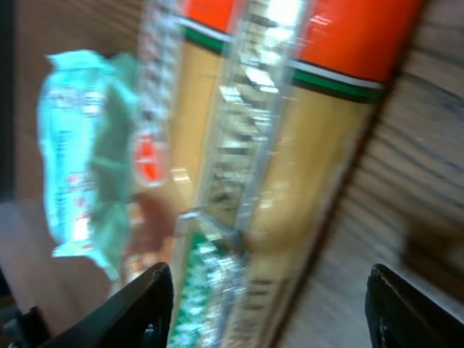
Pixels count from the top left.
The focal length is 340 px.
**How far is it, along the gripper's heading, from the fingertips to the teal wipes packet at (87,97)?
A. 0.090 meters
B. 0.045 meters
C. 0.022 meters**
A.

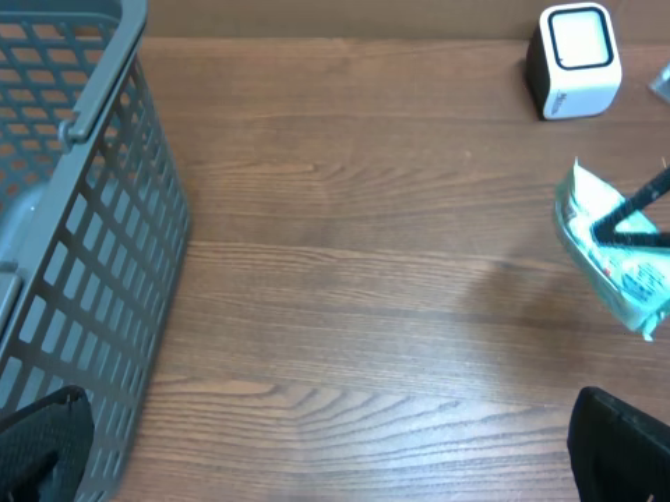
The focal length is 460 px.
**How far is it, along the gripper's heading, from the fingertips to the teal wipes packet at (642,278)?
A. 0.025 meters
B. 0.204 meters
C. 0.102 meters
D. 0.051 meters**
B.

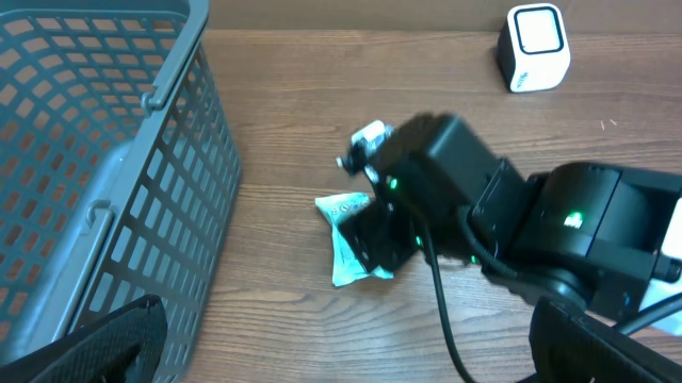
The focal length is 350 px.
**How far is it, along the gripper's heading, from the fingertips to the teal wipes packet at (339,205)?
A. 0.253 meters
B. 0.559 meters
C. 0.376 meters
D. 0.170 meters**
C.

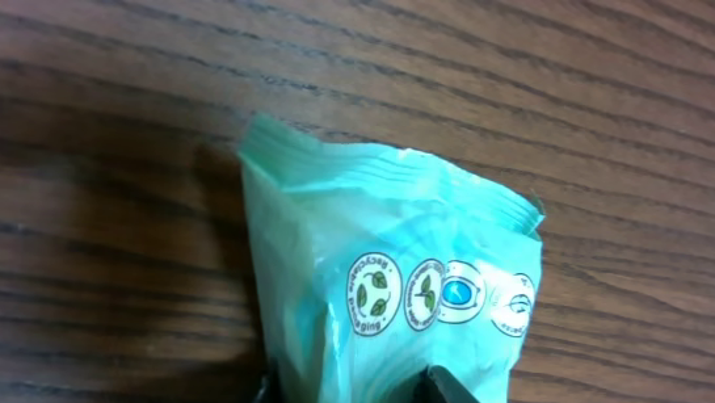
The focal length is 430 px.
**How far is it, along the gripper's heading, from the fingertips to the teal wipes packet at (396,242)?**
0.005 meters

